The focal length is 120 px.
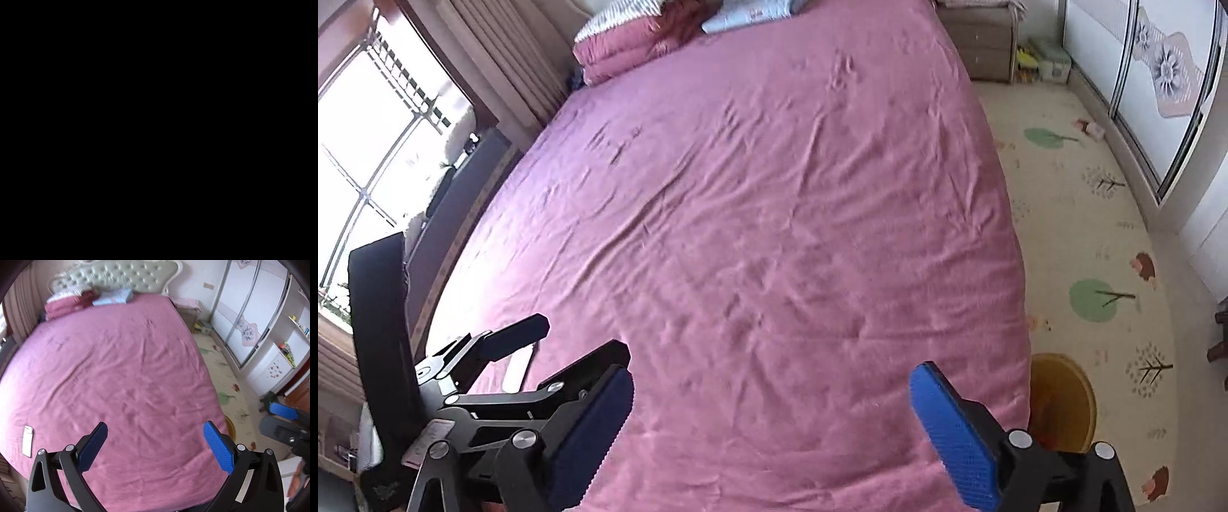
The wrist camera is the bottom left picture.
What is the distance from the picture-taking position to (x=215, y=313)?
5.171 feet

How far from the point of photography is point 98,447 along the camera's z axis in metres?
0.087

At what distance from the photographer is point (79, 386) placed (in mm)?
468

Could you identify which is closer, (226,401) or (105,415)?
(105,415)

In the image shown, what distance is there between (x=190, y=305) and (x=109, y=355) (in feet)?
5.086

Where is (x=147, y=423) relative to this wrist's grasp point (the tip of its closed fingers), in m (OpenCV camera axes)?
(-0.027, 0.088, 0.282)

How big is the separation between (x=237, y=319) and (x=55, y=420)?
2063 millimetres

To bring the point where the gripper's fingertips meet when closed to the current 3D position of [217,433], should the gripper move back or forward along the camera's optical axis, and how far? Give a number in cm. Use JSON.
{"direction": "back", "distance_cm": 4.5}

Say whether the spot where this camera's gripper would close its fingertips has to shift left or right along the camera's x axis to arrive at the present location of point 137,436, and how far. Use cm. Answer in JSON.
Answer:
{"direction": "left", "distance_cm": 6.0}

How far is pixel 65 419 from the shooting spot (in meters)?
0.375

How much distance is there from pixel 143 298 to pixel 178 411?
1.489 meters

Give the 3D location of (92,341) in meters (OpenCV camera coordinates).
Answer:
(-0.404, -0.308, 0.645)

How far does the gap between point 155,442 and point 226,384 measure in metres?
1.233

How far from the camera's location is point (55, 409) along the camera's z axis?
0.387 meters

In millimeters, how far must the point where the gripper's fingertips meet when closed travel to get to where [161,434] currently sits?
294

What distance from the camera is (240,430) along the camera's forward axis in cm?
95.6

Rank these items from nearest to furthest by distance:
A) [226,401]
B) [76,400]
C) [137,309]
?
[76,400] < [137,309] < [226,401]

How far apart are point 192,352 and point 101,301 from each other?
1283 millimetres

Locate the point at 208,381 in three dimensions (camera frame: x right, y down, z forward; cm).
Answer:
(27.5, -4.3, 57.0)

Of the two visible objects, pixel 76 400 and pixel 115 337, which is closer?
pixel 76 400

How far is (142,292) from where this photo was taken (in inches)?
51.21

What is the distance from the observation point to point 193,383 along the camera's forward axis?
0.541 meters

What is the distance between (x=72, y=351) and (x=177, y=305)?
1445 millimetres

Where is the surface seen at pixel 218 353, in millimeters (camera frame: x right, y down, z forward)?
(957, -543, 1570)

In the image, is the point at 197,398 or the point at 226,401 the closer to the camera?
the point at 197,398

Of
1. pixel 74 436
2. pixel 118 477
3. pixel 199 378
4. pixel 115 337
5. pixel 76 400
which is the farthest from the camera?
pixel 115 337

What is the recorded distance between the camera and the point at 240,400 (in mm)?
1157
